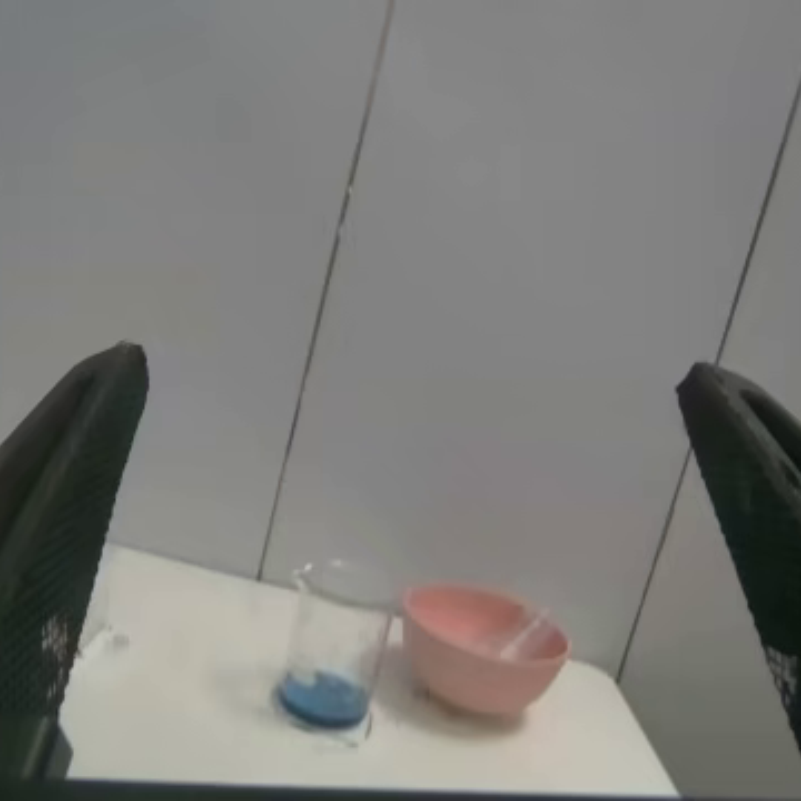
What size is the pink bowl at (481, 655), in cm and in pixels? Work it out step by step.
Physical size ≈ 12.4 cm
Edges: (406, 635), (558, 669)
Size in pixels = √((558 − 406)² + (669 − 635)²) = 156 px
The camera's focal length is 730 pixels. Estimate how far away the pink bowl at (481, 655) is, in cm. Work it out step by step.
Distance from the camera = focal length × physical size / size in pixels = 730 × 12.4 / 156 = 58.0 cm
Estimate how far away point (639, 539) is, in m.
0.752
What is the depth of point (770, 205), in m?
0.696
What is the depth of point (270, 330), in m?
0.748
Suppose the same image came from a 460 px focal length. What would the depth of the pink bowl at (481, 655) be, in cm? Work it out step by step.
Distance from the camera = focal length × physical size / size in pixels = 460 × 12.4 / 156 = 36.6 cm
